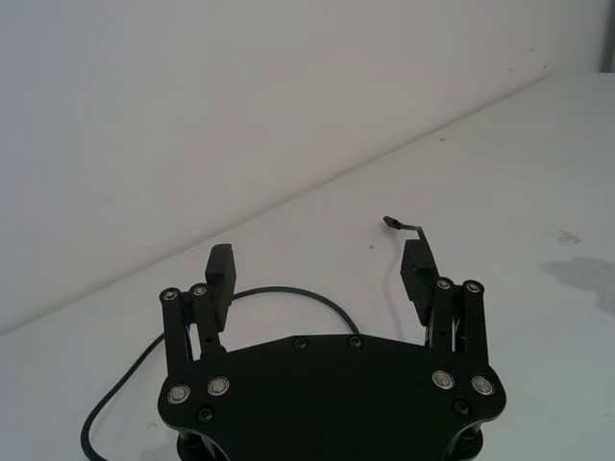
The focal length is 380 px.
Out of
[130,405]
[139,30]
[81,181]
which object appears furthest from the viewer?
[81,181]

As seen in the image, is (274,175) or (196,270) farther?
(274,175)

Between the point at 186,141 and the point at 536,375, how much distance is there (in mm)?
407

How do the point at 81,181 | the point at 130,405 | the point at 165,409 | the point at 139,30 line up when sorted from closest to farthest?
the point at 165,409 < the point at 130,405 < the point at 139,30 < the point at 81,181

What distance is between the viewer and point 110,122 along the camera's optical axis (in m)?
0.397

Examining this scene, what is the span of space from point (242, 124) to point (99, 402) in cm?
33.0

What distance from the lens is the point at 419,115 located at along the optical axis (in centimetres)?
59.2

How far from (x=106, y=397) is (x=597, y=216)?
48.3cm

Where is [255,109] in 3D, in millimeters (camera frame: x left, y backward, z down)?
(65, -463, -153)

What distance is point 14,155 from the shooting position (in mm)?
373

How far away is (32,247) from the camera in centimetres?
42.4

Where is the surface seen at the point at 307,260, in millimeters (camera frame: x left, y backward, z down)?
(0, -420, 29)

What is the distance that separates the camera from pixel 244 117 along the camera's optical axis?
0.462 m

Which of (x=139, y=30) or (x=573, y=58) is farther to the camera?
(x=573, y=58)

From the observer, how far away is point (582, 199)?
0.388 meters

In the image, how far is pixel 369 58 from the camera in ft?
1.622

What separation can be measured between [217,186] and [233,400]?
42.4 centimetres

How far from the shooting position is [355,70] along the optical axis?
19.51 inches

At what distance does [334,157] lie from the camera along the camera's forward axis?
0.557 meters

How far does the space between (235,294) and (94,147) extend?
0.219 metres

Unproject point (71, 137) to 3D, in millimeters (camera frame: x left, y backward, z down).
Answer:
(244, -388, -100)

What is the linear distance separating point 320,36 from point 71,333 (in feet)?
1.465

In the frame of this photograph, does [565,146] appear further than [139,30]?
Yes
